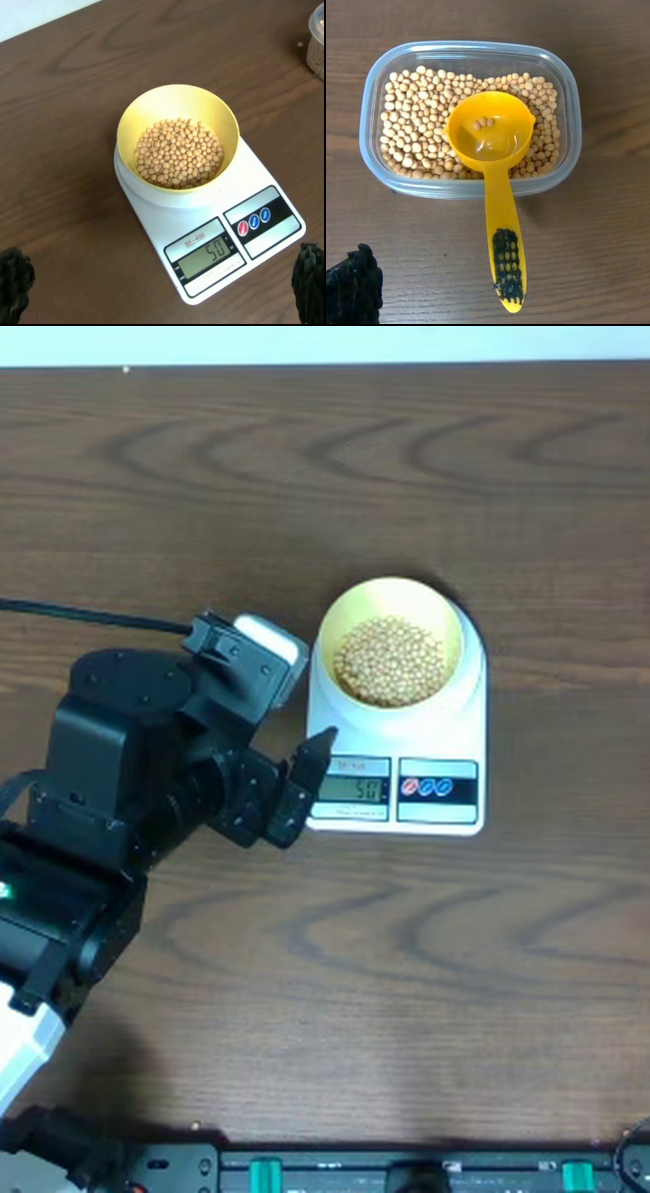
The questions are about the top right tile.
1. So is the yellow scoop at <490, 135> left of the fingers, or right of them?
Left
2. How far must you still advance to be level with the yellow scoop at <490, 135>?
15.9 centimetres
